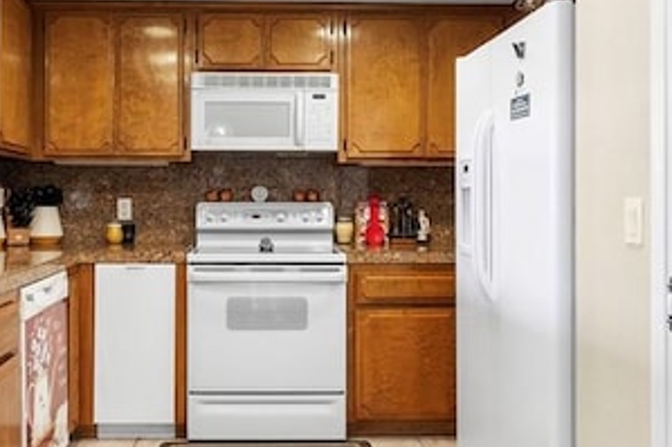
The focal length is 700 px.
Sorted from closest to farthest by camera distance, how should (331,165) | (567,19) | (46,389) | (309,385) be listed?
(567,19) → (46,389) → (309,385) → (331,165)

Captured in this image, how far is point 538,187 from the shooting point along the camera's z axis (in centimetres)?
220

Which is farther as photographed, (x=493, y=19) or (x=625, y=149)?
(x=493, y=19)

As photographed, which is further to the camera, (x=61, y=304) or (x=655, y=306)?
(x=61, y=304)

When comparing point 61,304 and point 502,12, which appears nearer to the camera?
point 61,304

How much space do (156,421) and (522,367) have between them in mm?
1792

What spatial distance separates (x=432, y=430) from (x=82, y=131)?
230 cm

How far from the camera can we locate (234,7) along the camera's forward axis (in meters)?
3.55

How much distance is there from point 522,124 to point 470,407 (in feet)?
3.89

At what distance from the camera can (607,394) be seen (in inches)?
76.9

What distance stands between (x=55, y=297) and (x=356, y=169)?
6.13 feet

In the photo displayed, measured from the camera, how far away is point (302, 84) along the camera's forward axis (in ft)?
11.6

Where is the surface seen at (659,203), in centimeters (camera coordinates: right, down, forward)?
(74, -5, 172)

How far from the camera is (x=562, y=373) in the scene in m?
2.14

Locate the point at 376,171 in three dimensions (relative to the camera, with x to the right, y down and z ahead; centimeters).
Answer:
(22, -30, 403)

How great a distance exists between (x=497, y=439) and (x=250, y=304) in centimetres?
125

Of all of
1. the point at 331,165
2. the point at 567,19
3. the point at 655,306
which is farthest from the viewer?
the point at 331,165

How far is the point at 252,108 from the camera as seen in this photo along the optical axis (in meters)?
3.49

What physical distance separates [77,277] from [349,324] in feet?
4.31

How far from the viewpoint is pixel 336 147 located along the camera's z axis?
3583mm

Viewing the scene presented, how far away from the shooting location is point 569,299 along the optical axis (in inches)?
83.8

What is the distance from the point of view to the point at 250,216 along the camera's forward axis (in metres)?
3.72

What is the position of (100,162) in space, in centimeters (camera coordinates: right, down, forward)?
(-129, -33, 369)
